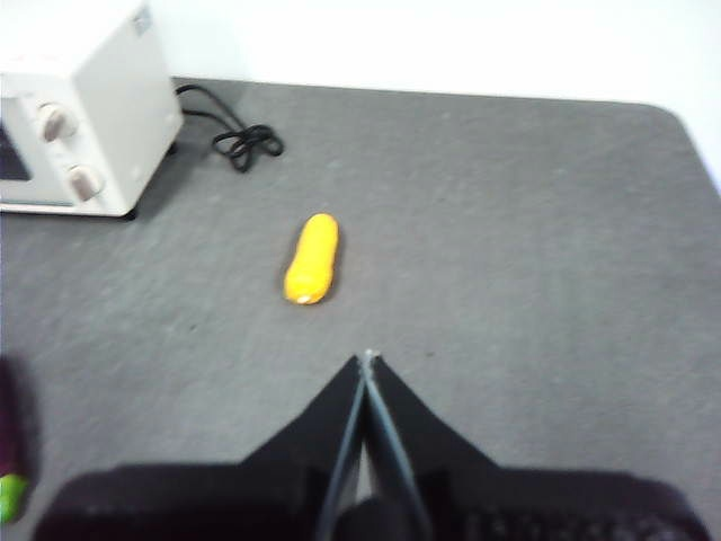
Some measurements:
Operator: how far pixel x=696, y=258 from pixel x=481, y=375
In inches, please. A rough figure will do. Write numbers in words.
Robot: thirteen inches
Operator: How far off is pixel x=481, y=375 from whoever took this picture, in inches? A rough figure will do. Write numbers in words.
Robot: nineteen inches
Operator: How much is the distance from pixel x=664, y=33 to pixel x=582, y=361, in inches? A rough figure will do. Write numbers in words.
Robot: twenty-two inches
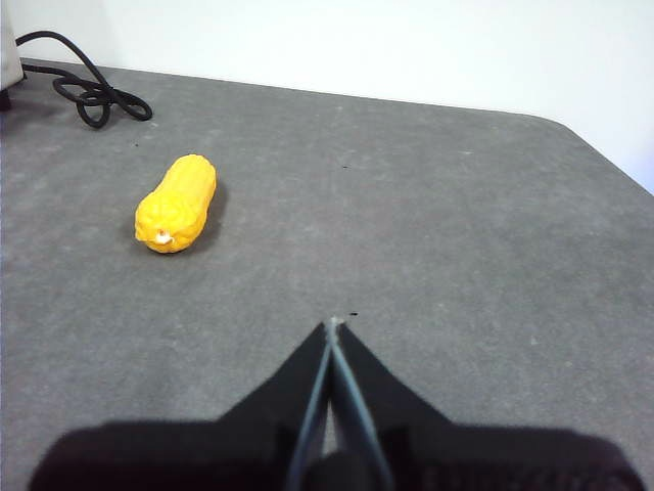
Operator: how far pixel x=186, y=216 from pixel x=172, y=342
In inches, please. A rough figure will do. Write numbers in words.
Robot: four inches
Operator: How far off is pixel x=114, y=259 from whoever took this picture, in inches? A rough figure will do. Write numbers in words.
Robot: thirteen inches
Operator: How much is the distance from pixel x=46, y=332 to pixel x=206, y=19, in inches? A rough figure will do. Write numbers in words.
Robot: twenty-two inches
